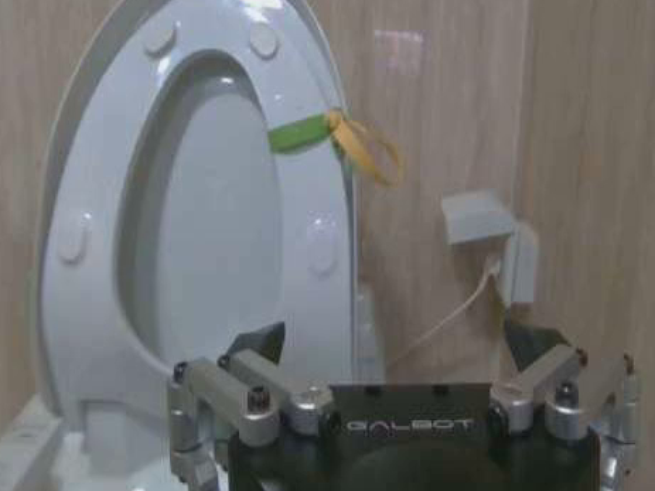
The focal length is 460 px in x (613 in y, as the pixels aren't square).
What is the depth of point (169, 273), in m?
0.61
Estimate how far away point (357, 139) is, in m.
0.53
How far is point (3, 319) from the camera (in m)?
0.93
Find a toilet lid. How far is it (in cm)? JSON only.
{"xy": [187, 237], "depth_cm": 60.7}
